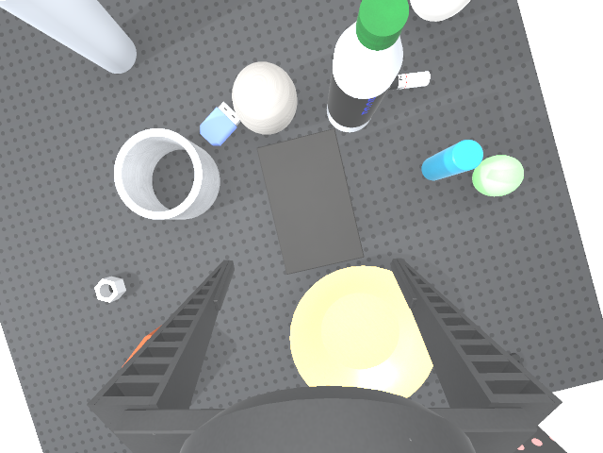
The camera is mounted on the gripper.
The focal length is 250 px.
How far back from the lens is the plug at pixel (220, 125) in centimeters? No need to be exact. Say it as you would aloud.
Twenty-eight centimetres.
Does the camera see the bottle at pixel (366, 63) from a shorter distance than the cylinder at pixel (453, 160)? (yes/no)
Yes.
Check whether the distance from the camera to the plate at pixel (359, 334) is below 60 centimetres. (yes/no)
Yes.
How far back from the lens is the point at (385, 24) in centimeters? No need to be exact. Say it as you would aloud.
Fifteen centimetres.
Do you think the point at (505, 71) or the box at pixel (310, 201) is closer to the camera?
The box at pixel (310, 201).
